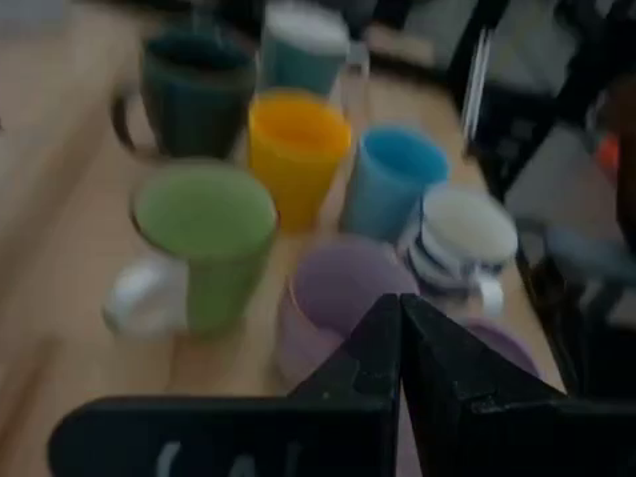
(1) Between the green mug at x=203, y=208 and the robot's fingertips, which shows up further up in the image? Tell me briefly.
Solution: In the image, the green mug at x=203, y=208 appears further up.
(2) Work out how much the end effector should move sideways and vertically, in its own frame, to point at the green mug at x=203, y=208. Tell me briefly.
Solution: The gripper should go 122 millimeters left and 25 millimeters down.
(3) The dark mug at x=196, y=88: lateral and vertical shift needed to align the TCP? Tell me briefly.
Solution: 145 millimeters left and 53 millimeters up, roughly.
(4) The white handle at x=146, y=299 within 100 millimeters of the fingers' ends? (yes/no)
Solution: No
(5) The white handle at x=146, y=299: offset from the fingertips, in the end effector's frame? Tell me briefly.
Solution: You'd move 136 millimeters left, 60 millimeters down and 123 millimeters forward.
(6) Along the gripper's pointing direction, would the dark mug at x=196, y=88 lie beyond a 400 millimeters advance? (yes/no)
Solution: No
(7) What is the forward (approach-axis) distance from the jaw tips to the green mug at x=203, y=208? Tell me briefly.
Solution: Approximately 191 millimeters.
